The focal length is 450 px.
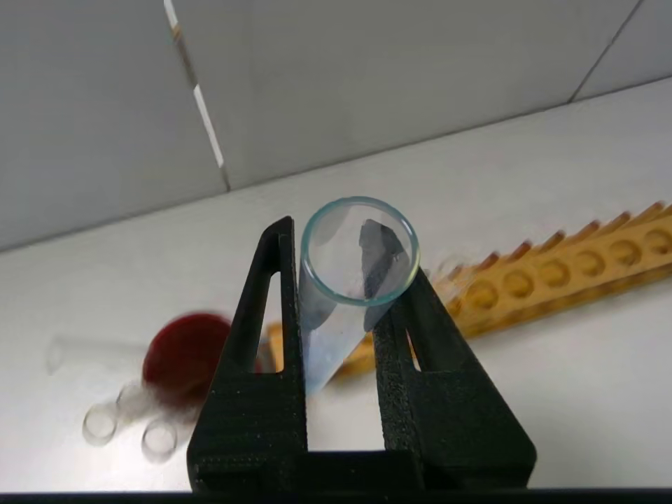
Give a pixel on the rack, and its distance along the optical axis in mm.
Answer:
(592, 269), 369 mm

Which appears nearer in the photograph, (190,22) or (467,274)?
(190,22)

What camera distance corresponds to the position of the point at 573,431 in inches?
15.56

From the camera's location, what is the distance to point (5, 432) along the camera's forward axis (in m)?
0.375

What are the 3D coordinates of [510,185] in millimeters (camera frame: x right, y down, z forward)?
(184, -71, 498)

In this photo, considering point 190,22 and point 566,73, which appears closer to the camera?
point 190,22

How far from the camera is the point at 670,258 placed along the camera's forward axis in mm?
374

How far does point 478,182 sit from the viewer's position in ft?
1.633

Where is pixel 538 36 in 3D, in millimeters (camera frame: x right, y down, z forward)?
(183, -196, 425)

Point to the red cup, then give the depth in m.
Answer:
(185,359), 0.329 m

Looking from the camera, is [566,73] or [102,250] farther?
[566,73]

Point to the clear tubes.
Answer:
(101, 424)

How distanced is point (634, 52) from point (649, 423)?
369 mm

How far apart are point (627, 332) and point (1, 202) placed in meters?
0.586

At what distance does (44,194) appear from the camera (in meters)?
0.397

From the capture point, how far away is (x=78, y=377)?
0.398 m

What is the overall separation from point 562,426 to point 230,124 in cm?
38.4

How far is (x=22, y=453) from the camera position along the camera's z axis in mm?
369

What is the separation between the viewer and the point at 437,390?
0.079 meters

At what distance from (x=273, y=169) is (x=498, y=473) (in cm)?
43.5
